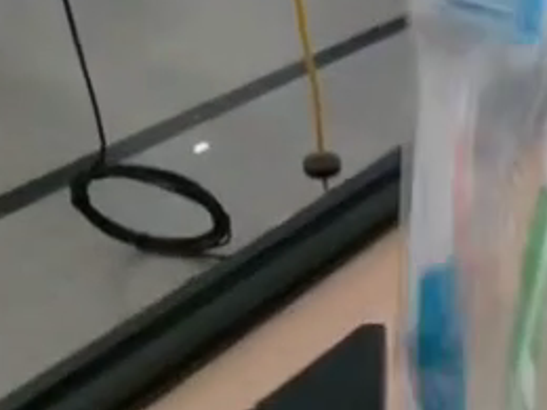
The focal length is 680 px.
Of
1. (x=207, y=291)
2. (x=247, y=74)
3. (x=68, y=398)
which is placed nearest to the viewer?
(x=68, y=398)

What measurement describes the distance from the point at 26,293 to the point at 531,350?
1349 mm

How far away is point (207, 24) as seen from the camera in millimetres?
2153

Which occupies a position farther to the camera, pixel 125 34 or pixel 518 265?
pixel 125 34

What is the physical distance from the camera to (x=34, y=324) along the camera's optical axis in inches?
52.19

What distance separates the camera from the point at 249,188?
1.582 m

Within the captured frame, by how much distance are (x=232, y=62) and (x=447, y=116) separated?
6.322ft

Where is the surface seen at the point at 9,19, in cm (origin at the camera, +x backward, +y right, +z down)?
(-217.3, -73.6, -53.1)

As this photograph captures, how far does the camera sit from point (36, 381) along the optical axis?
0.707 feet

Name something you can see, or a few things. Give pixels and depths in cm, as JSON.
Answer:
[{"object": "wrapped toothbrush", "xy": [489, 158], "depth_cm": 11.6}]

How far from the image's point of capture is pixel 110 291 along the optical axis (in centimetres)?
137.4

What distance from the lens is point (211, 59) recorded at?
1.997m

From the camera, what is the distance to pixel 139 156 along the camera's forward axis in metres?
1.692

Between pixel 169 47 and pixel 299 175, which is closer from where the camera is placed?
pixel 299 175

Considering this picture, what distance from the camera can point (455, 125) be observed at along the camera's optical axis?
0.369ft

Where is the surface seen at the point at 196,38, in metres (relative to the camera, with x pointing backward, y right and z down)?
(-2.088, -0.208, -0.482)

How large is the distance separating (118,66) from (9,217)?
61.1 centimetres

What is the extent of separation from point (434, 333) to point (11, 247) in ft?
4.793
